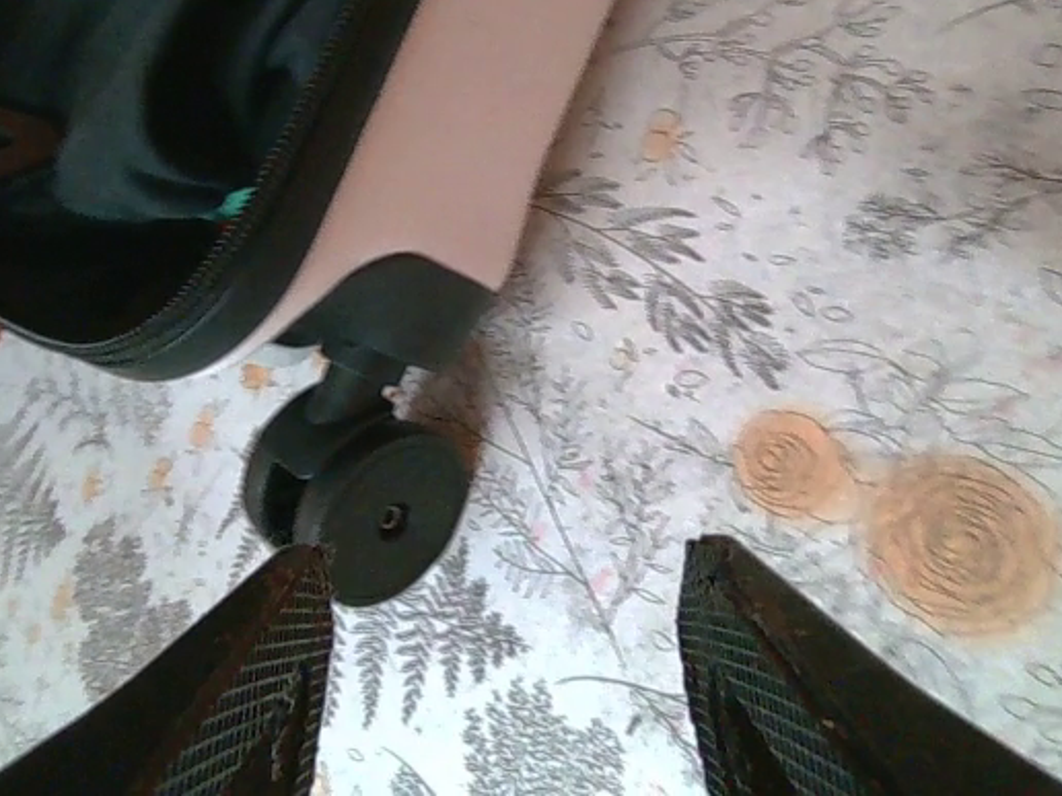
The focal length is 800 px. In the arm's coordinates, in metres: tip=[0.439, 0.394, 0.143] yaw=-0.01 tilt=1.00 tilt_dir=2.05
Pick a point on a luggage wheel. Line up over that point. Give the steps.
Luggage wheel: pixel (346, 478)
Spot straight below the gripper: (818, 591)
Offset right in the image ≈ -0.106 m
Offset up in the image ≈ 0.033 m
Image right, in the arm's axes = (cos(yaw), sin(yaw)) = (cos(-0.01), sin(-0.01)) = (1.000, -0.010)
Image up, in the arm's axes = (-sin(yaw), cos(yaw)) = (0.010, 1.000)
Move = offset right × image right + offset up × image up = -0.106 × (1.000, -0.010) + 0.033 × (0.010, 1.000) = (-0.106, 0.034) m
Target = tip + move = (0.439, 0.394) + (-0.106, 0.034) = (0.333, 0.428) m
Distance to move = √((-0.106)² + 0.034²) = 0.111 m
Lined up before moving (within 0.02 m)? 0.111 ≥ 0.02, so no
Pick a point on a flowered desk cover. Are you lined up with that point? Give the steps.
Flowered desk cover: pixel (822, 313)
Spot straight below the gripper: (818, 591)
Offset right in the image ≈ 0.012 m
Offset up in the image ≈ 0.068 m
Image right, in the arm's axes = (cos(yaw), sin(yaw)) = (cos(-0.01), sin(-0.01)) = (1.000, -0.010)
Image up, in the arm's axes = (-sin(yaw), cos(yaw)) = (0.010, 1.000)
Move = offset right × image right + offset up × image up = 0.012 × (1.000, -0.010) + 0.068 × (0.010, 1.000) = (0.013, 0.068) m
Target = tip + move = (0.439, 0.394) + (0.013, 0.068) = (0.452, 0.462) m
Distance to move = √(0.013² + 0.068²) = 0.069 m
Lined up (within 0.02 m)? 0.069 ≥ 0.02, so no
